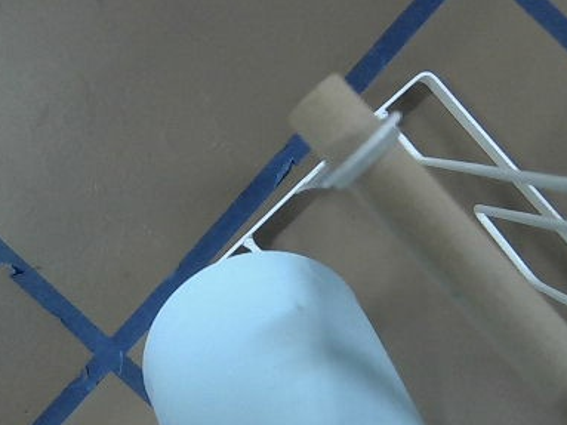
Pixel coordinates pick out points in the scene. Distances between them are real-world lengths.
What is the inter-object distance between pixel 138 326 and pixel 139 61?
0.118 meters

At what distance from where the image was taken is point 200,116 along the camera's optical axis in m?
0.306

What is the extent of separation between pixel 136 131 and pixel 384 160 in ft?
0.641

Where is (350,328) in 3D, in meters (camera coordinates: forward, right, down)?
(0.186, 0.018, 0.031)

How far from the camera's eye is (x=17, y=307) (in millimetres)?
305

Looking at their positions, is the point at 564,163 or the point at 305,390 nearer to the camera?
the point at 305,390

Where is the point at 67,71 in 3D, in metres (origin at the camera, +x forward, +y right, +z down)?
(0.305, -0.095, -0.062)

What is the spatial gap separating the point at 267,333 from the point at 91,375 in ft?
0.511

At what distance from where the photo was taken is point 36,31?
0.305 meters

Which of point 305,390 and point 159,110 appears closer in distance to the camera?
point 305,390

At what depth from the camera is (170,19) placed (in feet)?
1.003

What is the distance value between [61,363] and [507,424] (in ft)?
0.664

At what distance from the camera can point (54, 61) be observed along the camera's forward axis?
305mm

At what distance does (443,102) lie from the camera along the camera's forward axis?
30.6 cm

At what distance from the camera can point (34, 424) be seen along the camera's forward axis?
0.999 ft

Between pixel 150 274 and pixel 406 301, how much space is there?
0.115 metres

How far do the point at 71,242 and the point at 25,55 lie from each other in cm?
8.5

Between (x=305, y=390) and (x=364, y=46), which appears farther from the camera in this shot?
(x=364, y=46)

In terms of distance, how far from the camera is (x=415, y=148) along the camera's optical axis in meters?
0.302

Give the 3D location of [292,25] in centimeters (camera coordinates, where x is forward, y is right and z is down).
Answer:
(30.6, 0.4, -8.1)

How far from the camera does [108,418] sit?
1.001 ft
